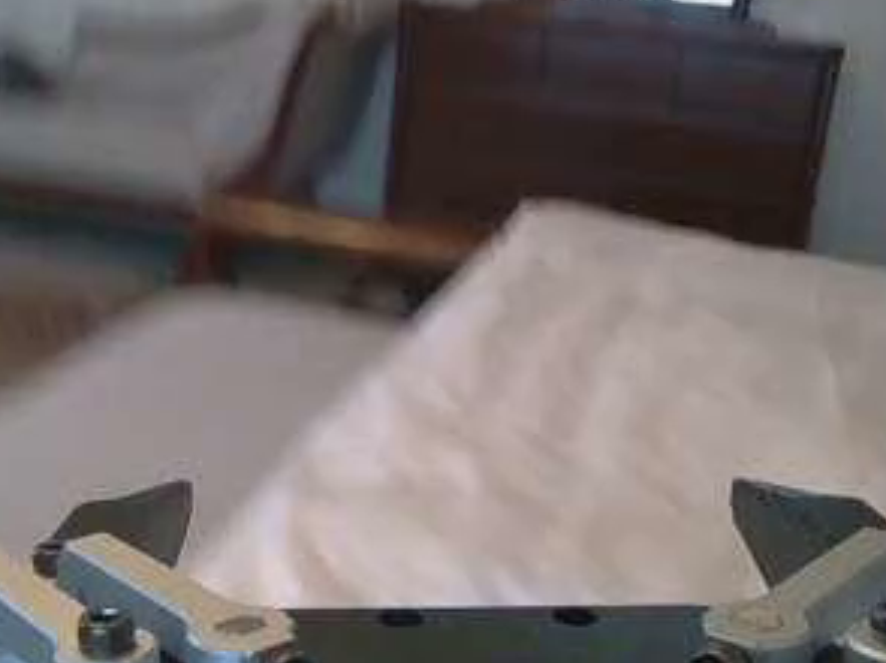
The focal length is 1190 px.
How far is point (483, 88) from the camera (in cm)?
321.7
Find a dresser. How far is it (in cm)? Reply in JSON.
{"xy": [673, 113], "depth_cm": 312.1}
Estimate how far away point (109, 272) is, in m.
3.347
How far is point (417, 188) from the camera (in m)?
3.314
